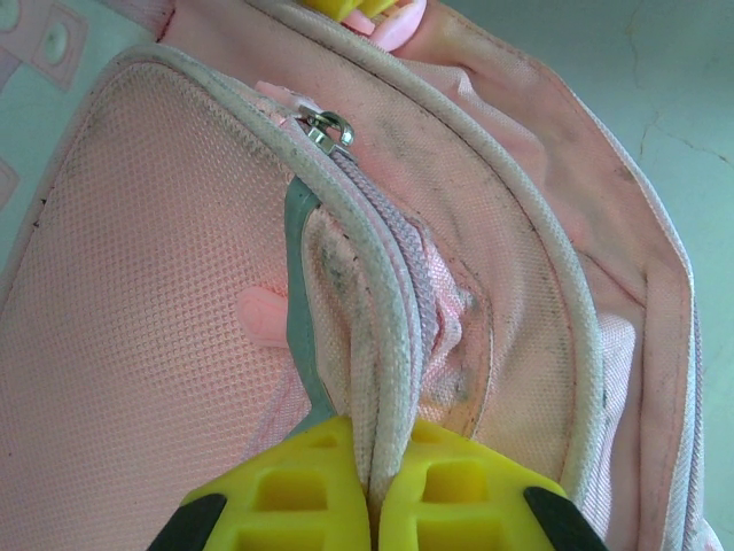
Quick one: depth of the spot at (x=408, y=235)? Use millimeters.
about 85 mm
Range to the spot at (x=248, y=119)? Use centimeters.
about 9.5 cm
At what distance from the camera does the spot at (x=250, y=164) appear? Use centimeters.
about 9.9 cm
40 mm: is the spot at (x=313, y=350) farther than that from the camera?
yes
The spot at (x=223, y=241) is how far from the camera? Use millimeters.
about 112 mm
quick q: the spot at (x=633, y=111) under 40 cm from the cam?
yes
